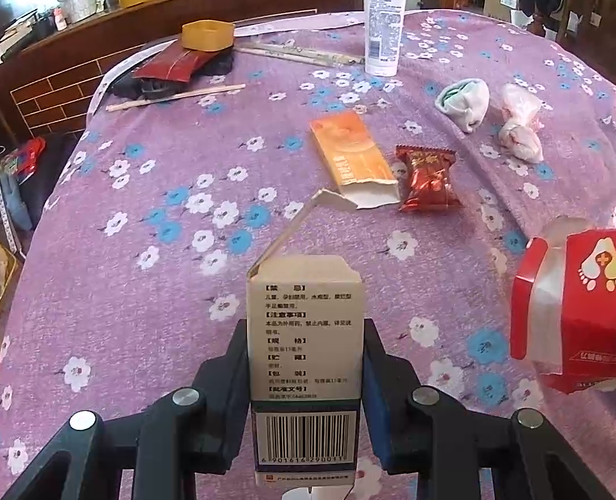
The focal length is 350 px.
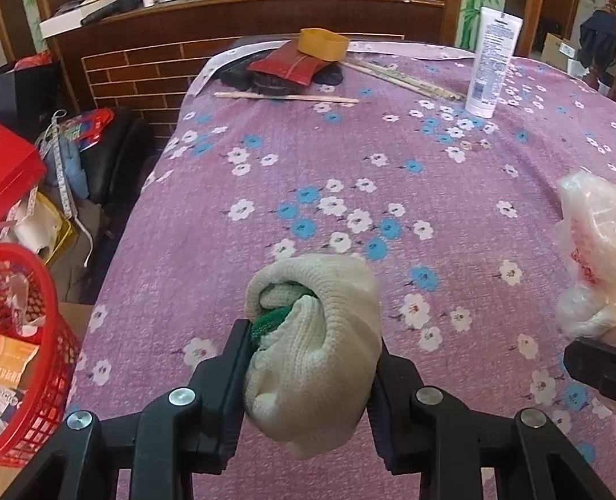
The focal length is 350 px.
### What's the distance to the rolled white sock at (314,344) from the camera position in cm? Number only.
8.2

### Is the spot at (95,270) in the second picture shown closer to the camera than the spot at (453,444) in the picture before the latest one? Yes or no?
No.

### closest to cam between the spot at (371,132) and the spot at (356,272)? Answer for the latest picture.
spot at (356,272)

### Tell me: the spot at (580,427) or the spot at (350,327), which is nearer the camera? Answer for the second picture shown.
spot at (350,327)

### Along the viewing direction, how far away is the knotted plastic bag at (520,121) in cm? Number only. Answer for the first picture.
30.1

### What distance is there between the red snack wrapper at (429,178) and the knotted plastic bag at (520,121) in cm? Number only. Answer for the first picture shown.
16.1

